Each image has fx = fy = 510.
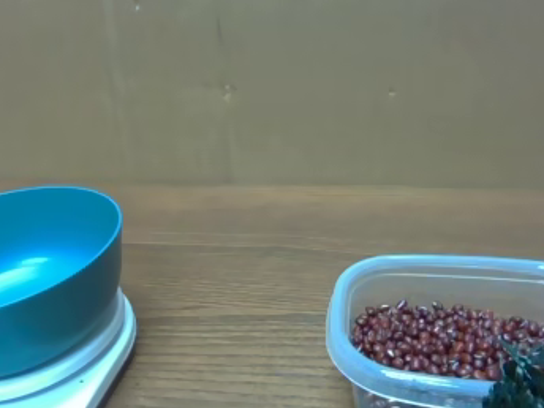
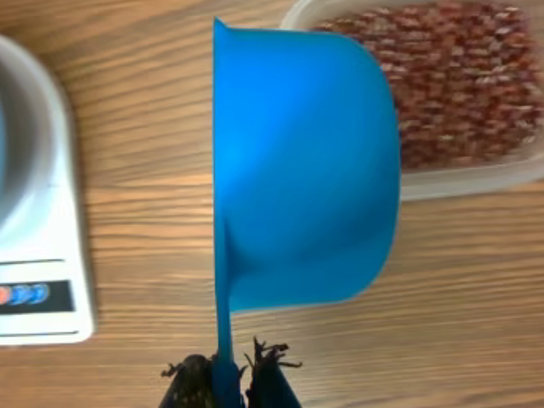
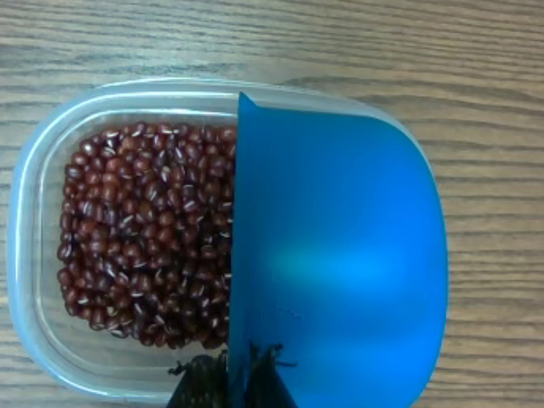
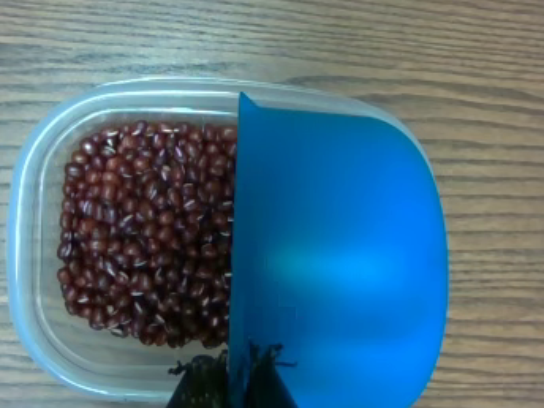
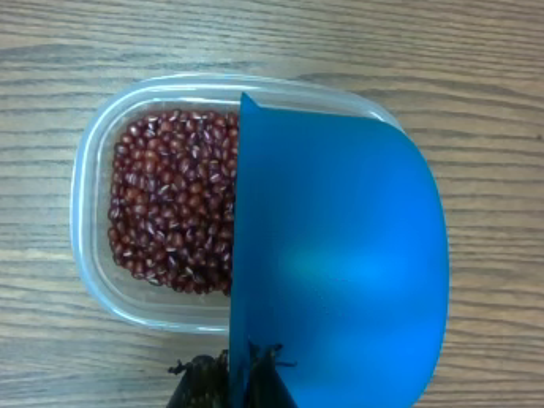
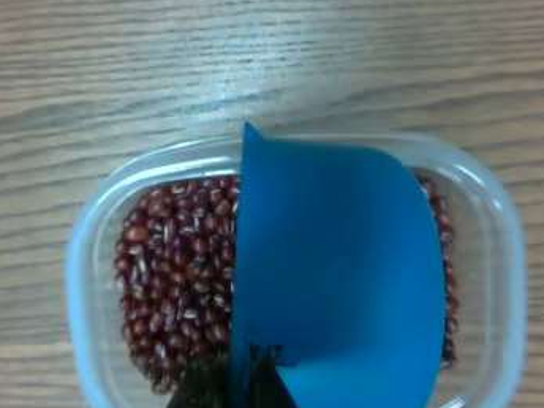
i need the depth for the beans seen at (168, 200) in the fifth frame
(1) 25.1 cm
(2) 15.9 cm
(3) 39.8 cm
1

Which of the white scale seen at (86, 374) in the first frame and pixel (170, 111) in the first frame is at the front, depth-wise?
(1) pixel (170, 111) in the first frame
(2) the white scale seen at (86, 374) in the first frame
2

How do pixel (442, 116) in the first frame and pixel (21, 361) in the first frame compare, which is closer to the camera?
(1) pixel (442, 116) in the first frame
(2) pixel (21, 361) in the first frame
2

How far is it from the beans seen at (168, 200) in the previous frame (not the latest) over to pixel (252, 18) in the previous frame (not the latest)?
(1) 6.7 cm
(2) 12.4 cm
2

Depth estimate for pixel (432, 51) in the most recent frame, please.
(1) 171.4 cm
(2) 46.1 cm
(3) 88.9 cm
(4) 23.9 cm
4

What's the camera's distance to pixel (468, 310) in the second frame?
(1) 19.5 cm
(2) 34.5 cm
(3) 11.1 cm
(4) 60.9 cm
2

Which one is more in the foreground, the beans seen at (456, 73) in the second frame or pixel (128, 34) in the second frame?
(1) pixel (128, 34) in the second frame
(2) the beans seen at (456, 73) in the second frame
2

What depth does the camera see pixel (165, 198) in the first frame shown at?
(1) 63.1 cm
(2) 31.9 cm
1

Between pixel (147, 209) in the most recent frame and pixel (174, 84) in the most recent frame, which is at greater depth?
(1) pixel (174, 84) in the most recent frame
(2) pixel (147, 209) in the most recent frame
1

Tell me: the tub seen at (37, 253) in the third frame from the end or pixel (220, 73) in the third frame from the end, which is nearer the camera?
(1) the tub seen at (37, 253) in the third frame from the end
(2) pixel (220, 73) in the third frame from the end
1

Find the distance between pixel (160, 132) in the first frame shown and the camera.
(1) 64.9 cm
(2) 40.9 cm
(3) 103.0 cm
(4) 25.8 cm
1

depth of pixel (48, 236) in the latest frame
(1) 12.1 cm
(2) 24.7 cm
2

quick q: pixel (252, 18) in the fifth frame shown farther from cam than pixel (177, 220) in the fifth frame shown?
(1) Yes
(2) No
1

